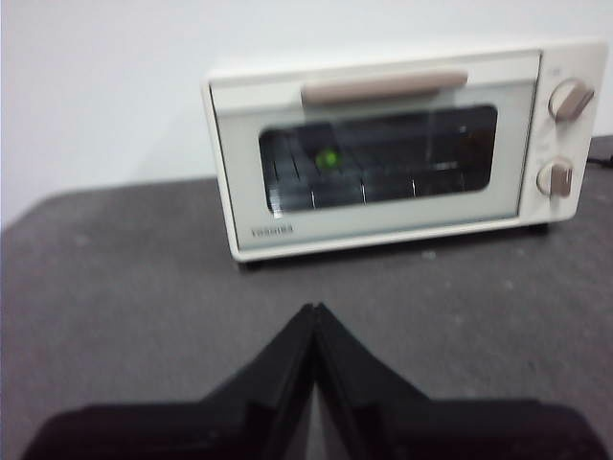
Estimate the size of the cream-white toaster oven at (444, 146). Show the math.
Real size ~ 35.3 cm
Edge pixels: (218, 168), (591, 132)
Size in the image = sqrt((591 - 218)**2 + (168 - 132)**2) = 375 px
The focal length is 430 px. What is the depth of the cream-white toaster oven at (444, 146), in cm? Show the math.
Distance = focal length * real size / size in the image = 430 * 35.3 / 375 = 40.5 cm
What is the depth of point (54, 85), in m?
0.686
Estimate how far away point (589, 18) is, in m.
0.736
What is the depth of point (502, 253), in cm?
45.8
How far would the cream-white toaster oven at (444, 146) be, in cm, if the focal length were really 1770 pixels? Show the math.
Distance = focal length * real size / size in the image = 1770 * 35.3 / 375 = 166.6 cm
